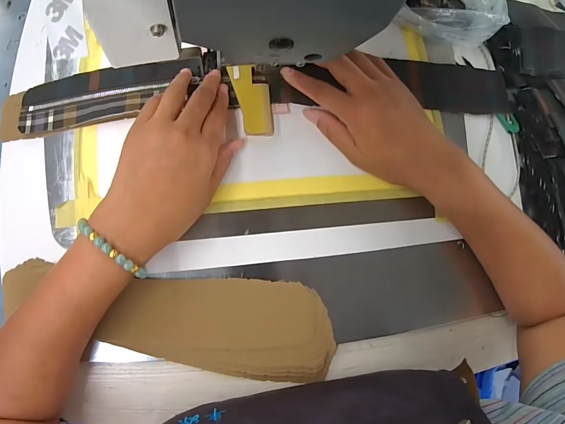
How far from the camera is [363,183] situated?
330 millimetres

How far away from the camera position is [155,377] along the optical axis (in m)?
0.294

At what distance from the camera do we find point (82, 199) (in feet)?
0.962

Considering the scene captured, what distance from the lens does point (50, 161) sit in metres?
0.292

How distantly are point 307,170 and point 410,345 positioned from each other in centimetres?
19.9

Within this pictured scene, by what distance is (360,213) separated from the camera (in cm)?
32.9

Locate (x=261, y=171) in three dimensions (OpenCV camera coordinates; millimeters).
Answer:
(-19, -36, 320)

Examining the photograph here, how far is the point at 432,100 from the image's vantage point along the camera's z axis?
34.8cm

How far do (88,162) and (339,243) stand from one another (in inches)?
9.36

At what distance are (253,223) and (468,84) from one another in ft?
0.927

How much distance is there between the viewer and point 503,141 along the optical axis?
360 millimetres

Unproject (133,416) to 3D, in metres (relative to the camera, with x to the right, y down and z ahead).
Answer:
(-0.141, 0.190, 0.285)

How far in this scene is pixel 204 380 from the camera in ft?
0.979

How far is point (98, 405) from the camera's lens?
0.930 feet

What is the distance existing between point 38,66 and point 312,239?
0.332 m

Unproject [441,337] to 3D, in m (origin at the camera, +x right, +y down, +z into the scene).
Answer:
(0.164, 0.128, 0.337)

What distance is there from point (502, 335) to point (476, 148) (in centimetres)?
21.4

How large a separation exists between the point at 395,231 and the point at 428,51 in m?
0.208
